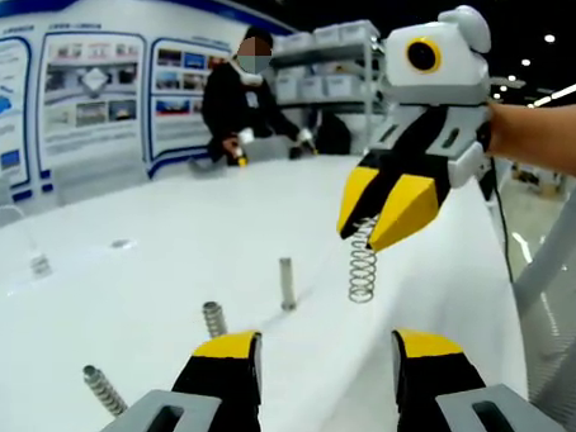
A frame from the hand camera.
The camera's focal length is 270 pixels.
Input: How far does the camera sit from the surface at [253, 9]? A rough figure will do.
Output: Approx. 2.5 m
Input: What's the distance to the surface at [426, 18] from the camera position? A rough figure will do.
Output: Approx. 2.9 m
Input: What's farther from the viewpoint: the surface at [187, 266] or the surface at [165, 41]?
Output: The surface at [165, 41]
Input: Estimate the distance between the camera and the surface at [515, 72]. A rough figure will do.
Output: Approx. 3.6 m
